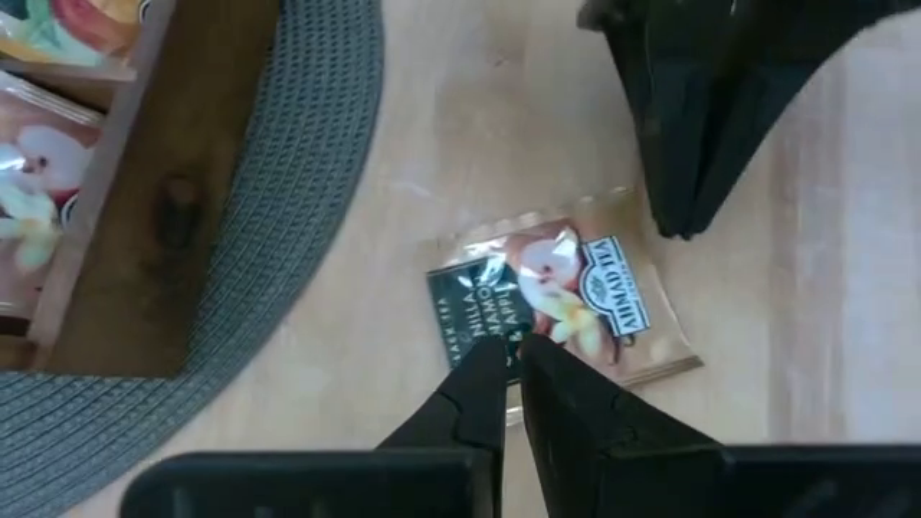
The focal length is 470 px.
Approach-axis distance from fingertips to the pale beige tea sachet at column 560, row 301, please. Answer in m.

About 0.047 metres

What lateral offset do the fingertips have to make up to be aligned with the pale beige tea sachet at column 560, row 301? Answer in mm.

22 millimetres right

